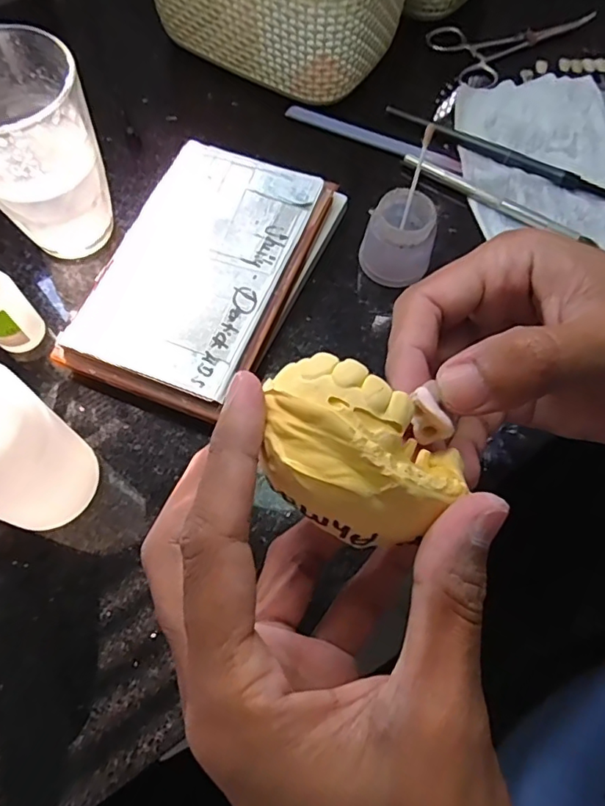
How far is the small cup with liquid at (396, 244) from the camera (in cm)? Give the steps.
Edge pixels: (398, 187), (397, 288)
Actual size: about 5.5 cm
Apparent size = sqrt((398 - 397)^2 + (288 - 187)^2) = 101 px
Focal length: about 540 px
Depth = focal length * actual size / apparent size = 540 * 5.5 / 101 = 29.4 cm
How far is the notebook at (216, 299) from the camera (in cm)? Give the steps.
Edge pixels: (261, 160), (132, 394)
Actual size: about 14.5 cm
Apparent size = sqrt((261 - 132)^2 + (394 - 160)^2) = 267 px
Depth = focal length * actual size / apparent size = 540 * 14.5 / 267 = 29.3 cm
